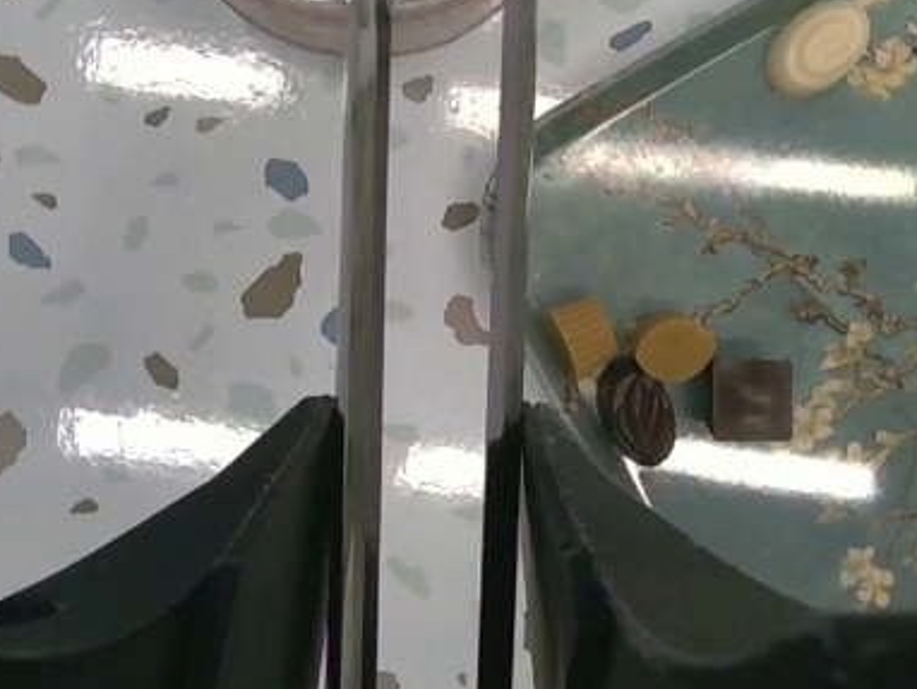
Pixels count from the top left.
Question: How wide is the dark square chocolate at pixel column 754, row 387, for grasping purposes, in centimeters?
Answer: The dark square chocolate at pixel column 754, row 387: about 2.6 cm.

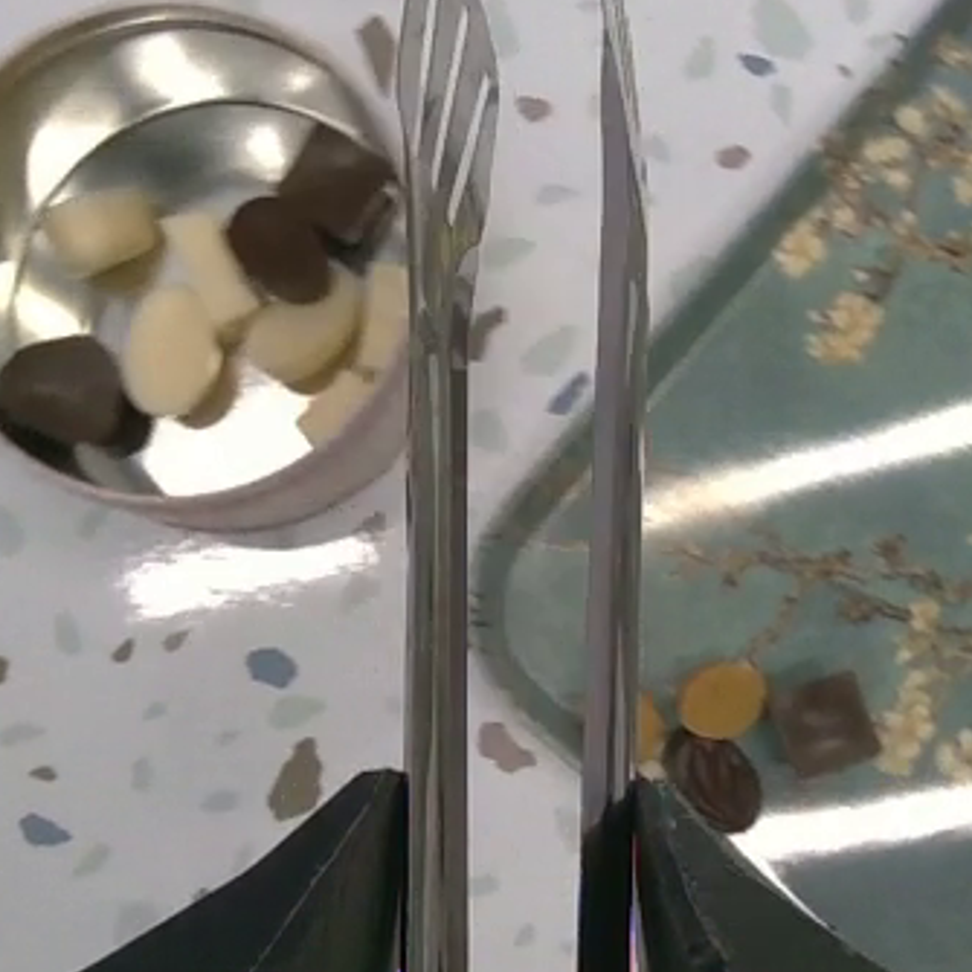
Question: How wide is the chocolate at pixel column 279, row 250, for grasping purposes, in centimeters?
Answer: The chocolate at pixel column 279, row 250: about 2.4 cm.

